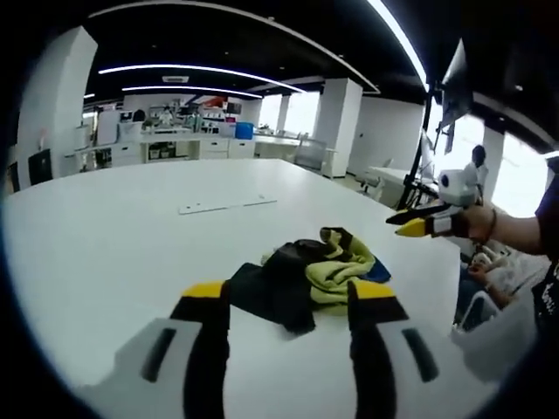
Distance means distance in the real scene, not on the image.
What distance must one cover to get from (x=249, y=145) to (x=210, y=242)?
2.338 m

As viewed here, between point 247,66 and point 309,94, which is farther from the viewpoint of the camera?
point 309,94

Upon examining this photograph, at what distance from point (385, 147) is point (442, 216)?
15.576ft

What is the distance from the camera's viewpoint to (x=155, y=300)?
0.591ft

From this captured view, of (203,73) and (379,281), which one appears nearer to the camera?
(379,281)

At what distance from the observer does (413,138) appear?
139.18 inches

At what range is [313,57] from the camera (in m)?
2.894

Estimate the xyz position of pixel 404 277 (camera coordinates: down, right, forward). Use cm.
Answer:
(15.1, 24.8, 30.8)

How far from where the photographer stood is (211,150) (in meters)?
2.160

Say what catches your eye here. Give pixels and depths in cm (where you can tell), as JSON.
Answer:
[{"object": "garment", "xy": [314, 275], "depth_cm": 23.2}, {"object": "white table", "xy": [105, 253]}]

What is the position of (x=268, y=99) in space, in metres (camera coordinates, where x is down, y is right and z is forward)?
(-3.790, -0.668, 5.796)

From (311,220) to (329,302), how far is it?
11.27 inches

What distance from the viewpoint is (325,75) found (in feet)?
12.343

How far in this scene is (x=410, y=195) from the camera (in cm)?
81.3

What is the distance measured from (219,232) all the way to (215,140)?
2132 mm

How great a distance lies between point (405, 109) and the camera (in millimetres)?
3506

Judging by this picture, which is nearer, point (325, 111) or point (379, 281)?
point (379, 281)

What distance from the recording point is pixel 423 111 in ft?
10.438
